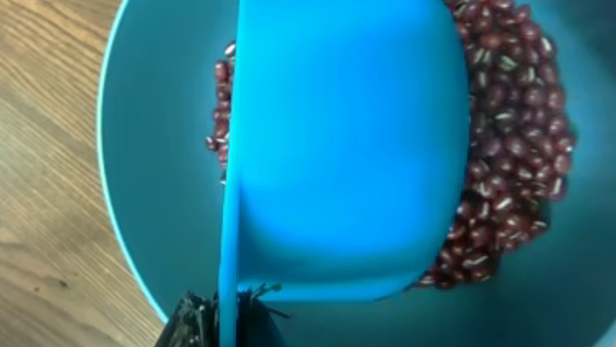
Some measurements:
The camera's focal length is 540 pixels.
need distance point (x=497, y=61) to point (x=563, y=210)
In cm, please. Tell me briefly.
Answer: Estimated: 5.0 cm.
Would you say point (x=83, y=192) lies more than 10 cm from where the camera is?
Answer: Yes
Between point (x=17, y=90) and point (x=563, y=210), what's closest to the camera? Tell me briefly.
Answer: The closer one is point (x=563, y=210).
Give me the range from the camera to point (x=540, y=137). In cm, please. Tell me briefly.
Answer: It's about 17.9 cm away.
